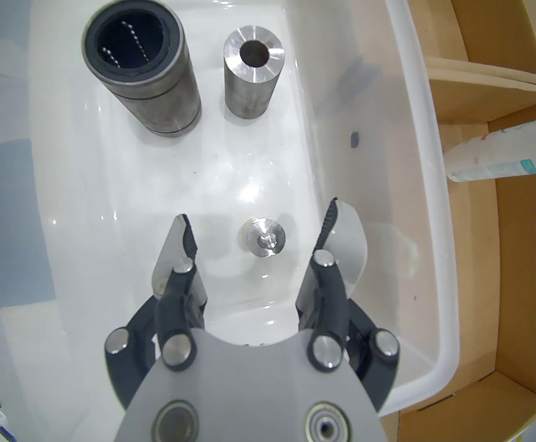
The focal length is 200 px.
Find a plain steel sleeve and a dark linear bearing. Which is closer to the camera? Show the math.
Plain steel sleeve: at (251, 75), depth ≈ 12.0 cm
Dark linear bearing: at (140, 80), depth ≈ 9.4 cm
Comparison: 9.4 < 12.0
Closer: dark linear bearing
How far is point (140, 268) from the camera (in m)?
0.162
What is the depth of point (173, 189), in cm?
16.5
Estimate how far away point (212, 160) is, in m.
0.169
